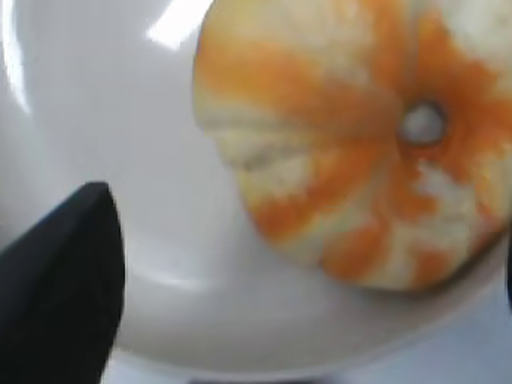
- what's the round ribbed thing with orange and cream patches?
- a small pumpkin or gourd
- If the jaws kept going straight ahead, would they pass within 4cm of the plate at (42, 24)? Format: JSON
- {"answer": false}
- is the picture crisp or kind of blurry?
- kind of blurry
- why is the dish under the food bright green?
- it isn't green, the dish is a pale whitish grey.
- How far ahead, along the approach direction, is the plate at (42, 24) from the gripper fingers? Give it in centimetres. Format: JSON
- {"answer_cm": 11.3}
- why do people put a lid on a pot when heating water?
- a lid traps the heat so the water boils faster.
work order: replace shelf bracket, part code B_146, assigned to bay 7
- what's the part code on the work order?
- the part code is B_146.
